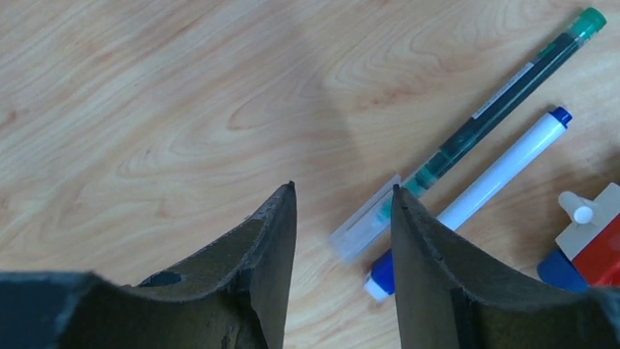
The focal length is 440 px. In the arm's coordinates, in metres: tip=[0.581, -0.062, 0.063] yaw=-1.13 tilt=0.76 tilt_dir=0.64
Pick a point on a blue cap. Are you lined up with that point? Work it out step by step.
Blue cap: at (561, 114)
Where the gripper would land if lowered vertically: (362, 167)
Gap right in the image ≈ 0.078 m
Gap up in the image ≈ 0.026 m
Image right, in the arm's axes = (cos(yaw), sin(yaw)) = (cos(-1.13), sin(-1.13)) = (0.427, -0.904)
Image up, in the arm's axes = (-sin(yaw), cos(yaw)) = (0.904, 0.427)
Move = gap right × image right + gap up × image up = 0.078 × (0.427, -0.904) + 0.026 × (0.904, 0.427) = (0.057, -0.059) m
Goal = tip + move = (0.581, -0.062) + (0.057, -0.059) = (0.638, -0.121) m
Length of the move = √(0.057² + (-0.059)²) = 0.082 m
Lined up (within 0.02 m)? 0.082 ≥ 0.02, so no
